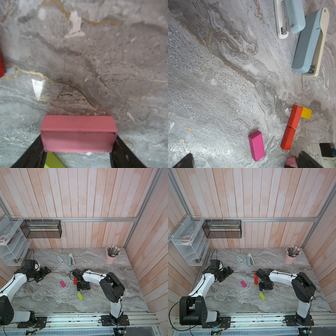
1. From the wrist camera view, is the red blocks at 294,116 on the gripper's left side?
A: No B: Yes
A: No
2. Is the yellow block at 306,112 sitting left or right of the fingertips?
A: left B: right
B: right
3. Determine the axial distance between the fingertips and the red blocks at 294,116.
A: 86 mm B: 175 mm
B: 175 mm
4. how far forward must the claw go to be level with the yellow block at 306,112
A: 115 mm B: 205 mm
B: 205 mm
